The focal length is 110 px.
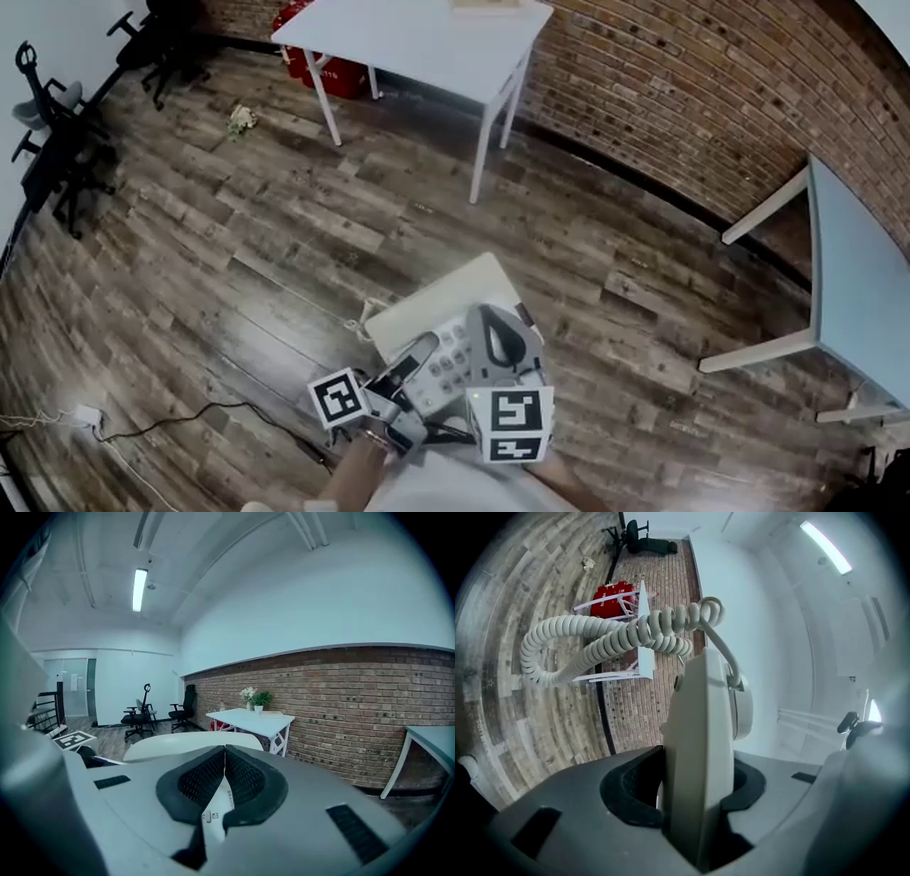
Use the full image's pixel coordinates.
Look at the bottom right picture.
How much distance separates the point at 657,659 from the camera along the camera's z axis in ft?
4.130

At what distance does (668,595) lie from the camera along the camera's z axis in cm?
118.2

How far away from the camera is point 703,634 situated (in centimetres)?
131.9

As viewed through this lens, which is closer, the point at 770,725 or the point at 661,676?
the point at 661,676

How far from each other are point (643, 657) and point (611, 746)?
1.361m

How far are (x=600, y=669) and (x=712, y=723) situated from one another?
5.042ft

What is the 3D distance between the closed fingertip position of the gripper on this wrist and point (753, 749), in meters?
2.080

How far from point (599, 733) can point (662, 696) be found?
3.143 feet

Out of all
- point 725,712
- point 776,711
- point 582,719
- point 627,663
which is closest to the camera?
point 725,712

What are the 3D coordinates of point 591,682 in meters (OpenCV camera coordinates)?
(-1.081, -0.129, 1.075)

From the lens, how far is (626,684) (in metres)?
1.225

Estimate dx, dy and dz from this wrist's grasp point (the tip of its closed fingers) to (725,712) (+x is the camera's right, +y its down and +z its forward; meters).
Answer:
(0.025, -0.039, -0.033)

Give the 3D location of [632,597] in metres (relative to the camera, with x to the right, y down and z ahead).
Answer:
(-0.495, -0.973, 0.828)

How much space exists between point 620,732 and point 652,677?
0.844 m

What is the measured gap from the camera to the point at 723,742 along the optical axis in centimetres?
6.7

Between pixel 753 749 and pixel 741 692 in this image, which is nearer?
pixel 741 692

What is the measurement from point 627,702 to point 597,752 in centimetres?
74.2

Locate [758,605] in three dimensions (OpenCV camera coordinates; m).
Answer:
(1.299, -1.476, 1.278)

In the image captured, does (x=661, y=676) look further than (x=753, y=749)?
No

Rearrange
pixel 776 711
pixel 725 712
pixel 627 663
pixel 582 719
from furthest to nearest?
pixel 776 711, pixel 627 663, pixel 582 719, pixel 725 712

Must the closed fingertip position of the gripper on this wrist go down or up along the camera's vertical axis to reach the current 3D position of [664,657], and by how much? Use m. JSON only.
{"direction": "up", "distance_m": 0.480}

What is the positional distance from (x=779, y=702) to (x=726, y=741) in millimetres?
2210

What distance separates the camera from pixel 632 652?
46.99 inches

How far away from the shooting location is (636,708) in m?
1.274

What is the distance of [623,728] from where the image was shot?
127.9cm

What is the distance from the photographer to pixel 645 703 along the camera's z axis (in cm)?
128.6

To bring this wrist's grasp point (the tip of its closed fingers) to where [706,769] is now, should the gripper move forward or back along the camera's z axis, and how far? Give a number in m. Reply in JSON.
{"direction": "back", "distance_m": 0.051}
